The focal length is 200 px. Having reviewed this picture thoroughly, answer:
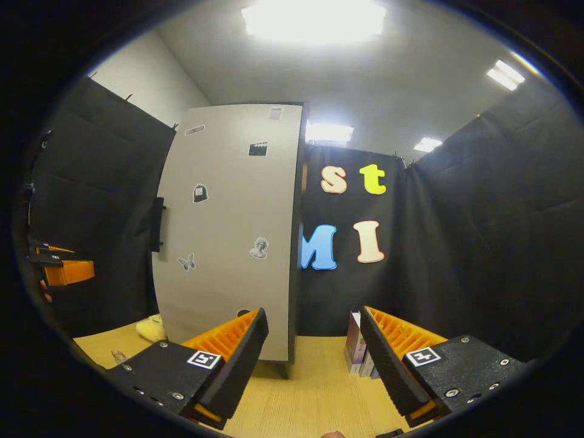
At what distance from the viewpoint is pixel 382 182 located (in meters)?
1.216

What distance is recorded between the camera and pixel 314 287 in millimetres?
999

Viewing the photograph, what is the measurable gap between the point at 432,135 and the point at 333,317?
2903 mm

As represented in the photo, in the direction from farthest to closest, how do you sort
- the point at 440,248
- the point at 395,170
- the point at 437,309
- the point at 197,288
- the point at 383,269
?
1. the point at 395,170
2. the point at 383,269
3. the point at 440,248
4. the point at 437,309
5. the point at 197,288

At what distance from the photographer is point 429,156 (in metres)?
0.942

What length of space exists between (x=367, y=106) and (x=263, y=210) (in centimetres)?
238.7

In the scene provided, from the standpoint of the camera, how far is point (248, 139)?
447 millimetres

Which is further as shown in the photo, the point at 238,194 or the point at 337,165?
the point at 337,165

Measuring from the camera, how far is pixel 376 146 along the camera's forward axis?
8.685 feet

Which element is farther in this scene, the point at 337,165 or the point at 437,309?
the point at 337,165

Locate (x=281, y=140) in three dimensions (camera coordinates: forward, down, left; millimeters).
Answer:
(451, -225, 31)

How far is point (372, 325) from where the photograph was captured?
10.8 cm

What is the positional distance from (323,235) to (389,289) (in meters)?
0.545

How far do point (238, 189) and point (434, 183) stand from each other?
1069 millimetres

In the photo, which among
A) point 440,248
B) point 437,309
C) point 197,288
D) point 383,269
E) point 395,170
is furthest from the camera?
point 395,170

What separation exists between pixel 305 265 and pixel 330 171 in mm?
700

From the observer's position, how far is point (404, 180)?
1.181 metres

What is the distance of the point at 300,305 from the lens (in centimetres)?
97.1

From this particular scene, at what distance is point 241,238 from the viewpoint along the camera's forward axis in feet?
1.333

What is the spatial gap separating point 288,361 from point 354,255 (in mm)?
819

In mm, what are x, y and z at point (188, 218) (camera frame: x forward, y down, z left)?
(419, -4, 251)

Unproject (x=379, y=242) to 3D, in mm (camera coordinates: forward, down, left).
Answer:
(1061, 159, -523)

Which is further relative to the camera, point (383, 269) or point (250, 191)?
point (383, 269)
